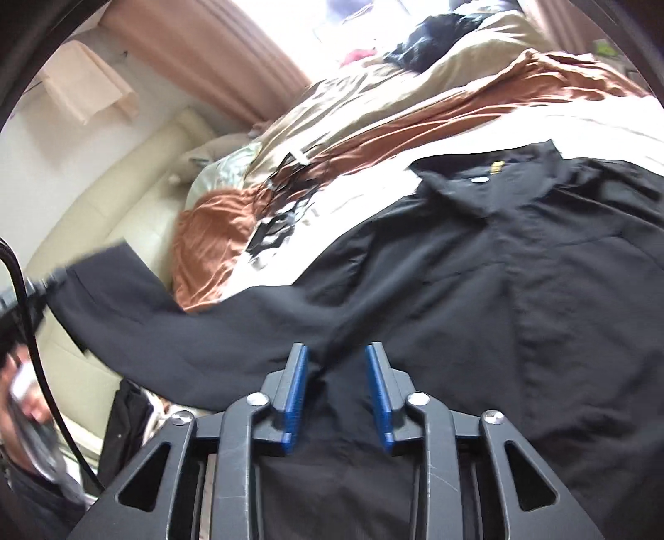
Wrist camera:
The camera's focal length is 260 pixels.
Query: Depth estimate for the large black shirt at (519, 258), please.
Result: Around 0.195 m.
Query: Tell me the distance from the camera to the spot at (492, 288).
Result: 0.200 m.
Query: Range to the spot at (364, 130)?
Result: Around 0.554 m.
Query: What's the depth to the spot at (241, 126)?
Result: Roughly 1.202 m from the viewpoint.
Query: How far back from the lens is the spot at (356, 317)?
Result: That's 0.271 m.
